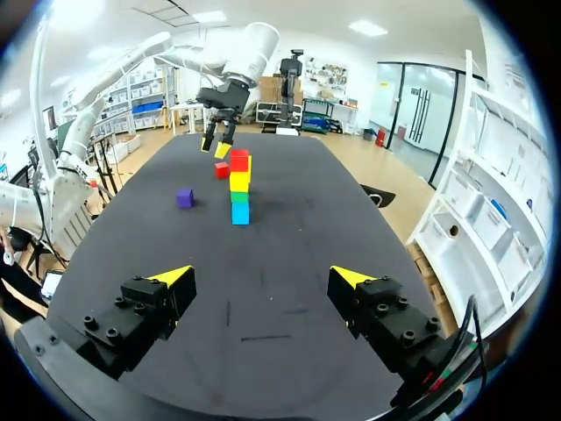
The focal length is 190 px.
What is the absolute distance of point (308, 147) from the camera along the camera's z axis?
0.710 metres

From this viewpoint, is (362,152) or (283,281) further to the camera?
(362,152)

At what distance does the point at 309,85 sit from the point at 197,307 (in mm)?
5178

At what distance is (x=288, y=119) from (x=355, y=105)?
304.0 centimetres

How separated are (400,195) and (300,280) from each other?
258.2cm

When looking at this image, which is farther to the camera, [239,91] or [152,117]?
[152,117]

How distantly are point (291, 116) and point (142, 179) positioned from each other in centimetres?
274.3

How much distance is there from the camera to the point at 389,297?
61 millimetres

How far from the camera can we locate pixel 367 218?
14.74 inches

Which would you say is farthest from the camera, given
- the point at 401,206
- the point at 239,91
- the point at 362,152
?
the point at 362,152

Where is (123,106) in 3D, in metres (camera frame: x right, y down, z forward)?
(-3.928, -2.643, 3.316)

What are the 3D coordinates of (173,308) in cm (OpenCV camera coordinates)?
(-4.3, 4.8, 6.7)

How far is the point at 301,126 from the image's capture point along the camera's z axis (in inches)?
161.10

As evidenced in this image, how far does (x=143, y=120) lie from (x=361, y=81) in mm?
5986

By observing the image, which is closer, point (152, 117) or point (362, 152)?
point (362, 152)

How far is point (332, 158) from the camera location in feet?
2.098

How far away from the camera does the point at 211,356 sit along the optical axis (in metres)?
0.150

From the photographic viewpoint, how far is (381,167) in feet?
9.184

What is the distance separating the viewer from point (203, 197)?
1.284 ft

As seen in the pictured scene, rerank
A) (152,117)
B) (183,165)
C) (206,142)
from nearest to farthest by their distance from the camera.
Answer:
(206,142), (183,165), (152,117)

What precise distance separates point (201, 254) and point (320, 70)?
5.274 m

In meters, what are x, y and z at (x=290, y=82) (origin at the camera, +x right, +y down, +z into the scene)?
(0.328, -1.814, 2.307)

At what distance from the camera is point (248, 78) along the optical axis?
35.7cm
